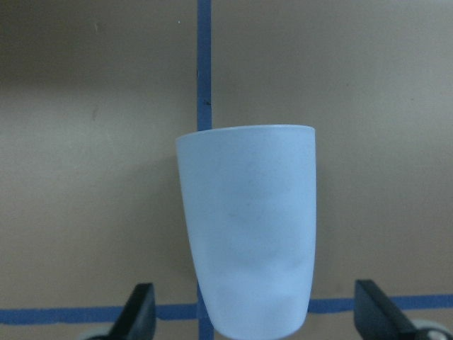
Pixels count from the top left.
Q1. How far am I from the cup @ [248, 177], measured at the fingertips, in inches? Leave out the unit.
A1. 2.1

